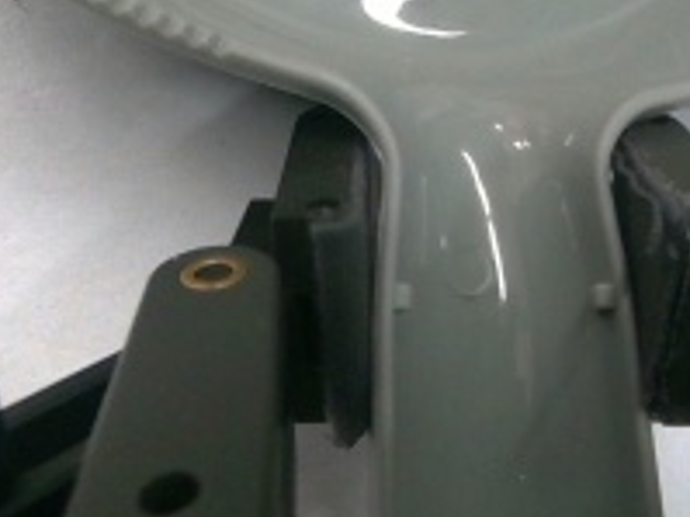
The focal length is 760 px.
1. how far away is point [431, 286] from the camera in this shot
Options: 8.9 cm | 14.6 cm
8.9 cm
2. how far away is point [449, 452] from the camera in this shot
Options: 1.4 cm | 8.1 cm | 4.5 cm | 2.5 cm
8.1 cm
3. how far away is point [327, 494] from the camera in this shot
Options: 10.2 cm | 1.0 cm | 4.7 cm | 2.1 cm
10.2 cm
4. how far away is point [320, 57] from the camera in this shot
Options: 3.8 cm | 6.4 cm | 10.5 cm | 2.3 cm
10.5 cm
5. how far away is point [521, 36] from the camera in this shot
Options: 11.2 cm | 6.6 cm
11.2 cm
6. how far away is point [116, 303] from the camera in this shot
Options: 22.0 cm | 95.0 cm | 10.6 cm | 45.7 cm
10.6 cm
